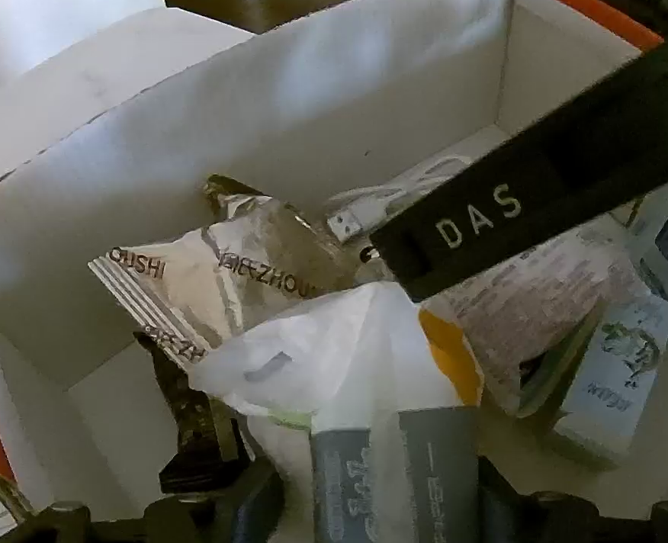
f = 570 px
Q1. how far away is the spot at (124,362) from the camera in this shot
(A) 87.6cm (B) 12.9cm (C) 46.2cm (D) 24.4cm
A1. (D)

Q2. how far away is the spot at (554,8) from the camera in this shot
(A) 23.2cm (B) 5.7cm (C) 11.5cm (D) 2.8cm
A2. (A)

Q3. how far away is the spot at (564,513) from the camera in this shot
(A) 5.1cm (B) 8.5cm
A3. (B)

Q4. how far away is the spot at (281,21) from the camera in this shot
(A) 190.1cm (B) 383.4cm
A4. (A)

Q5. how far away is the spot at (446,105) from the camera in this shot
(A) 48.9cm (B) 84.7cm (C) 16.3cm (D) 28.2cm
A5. (D)

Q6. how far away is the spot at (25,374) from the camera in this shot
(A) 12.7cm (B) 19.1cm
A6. (B)

